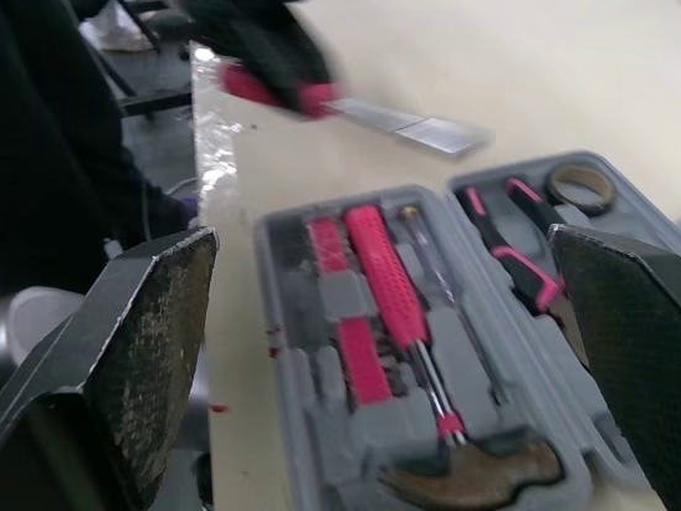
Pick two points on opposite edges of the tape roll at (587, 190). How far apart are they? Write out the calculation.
Actual size ≈ 4.4 cm
Opposite edges: (550, 171), (613, 203)
Size in the image = sqrt((613 - 550)^2 + (203 - 171)^2) = 71 px
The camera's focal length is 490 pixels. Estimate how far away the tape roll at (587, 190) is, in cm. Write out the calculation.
Distance from the camera = focal length * actual size / size in the image = 490 * 4.4 / 71 = 30.4 cm
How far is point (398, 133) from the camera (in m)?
0.403
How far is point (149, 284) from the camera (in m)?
0.069
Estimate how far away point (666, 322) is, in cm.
6.6
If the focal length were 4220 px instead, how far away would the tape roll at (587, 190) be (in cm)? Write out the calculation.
Distance from the camera = focal length * actual size / size in the image = 4220 * 4.4 / 71 = 261.5 cm
